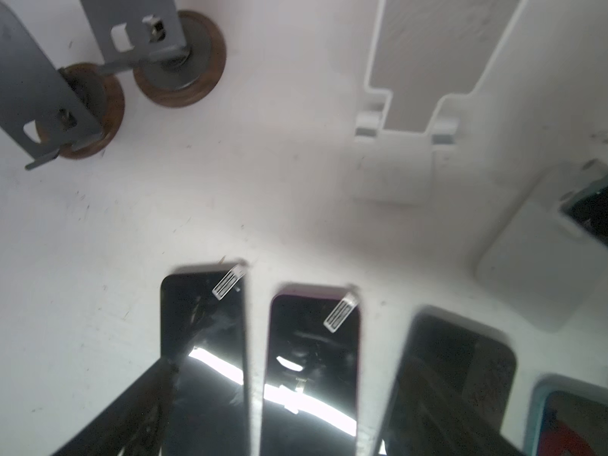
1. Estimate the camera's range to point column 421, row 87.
15.9 centimeters.
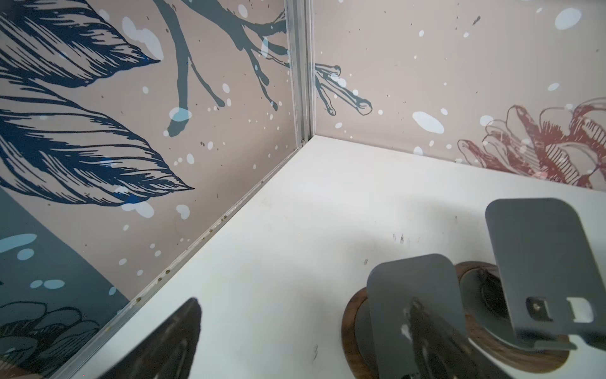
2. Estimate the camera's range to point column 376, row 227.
29.6 centimeters.
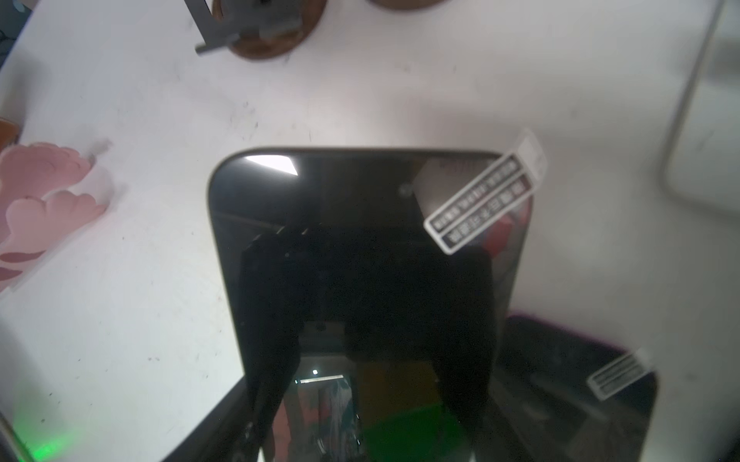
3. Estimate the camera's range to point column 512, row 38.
16.0 centimeters.
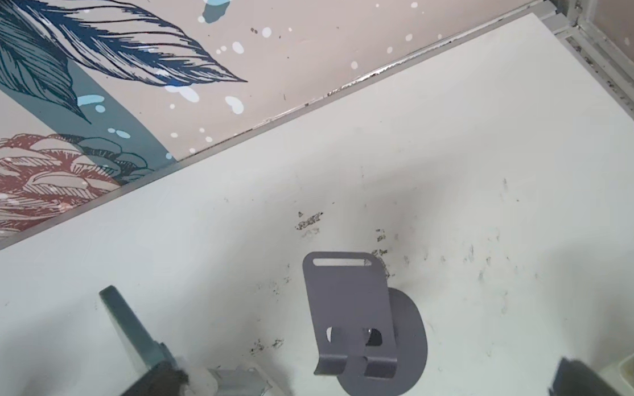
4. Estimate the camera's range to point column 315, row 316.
28.3 centimeters.
